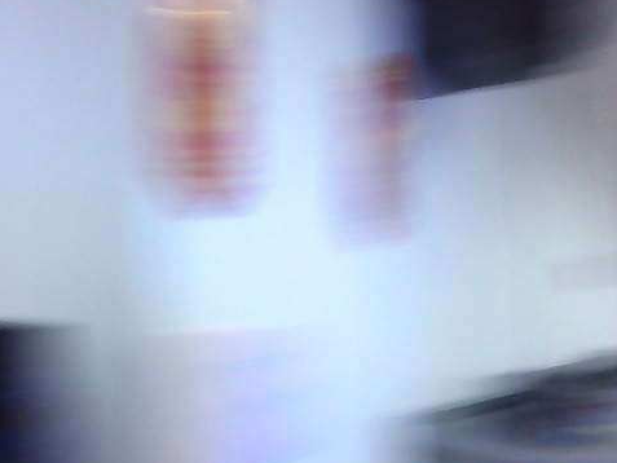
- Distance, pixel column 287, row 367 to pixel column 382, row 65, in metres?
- 0.621 metres
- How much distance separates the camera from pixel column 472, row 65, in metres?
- 1.369 metres
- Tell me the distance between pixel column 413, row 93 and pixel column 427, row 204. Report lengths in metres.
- 0.230 metres
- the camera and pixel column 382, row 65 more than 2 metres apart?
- no
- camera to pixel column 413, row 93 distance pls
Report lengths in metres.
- 1.223 metres
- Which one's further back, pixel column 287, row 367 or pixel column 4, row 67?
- pixel column 287, row 367
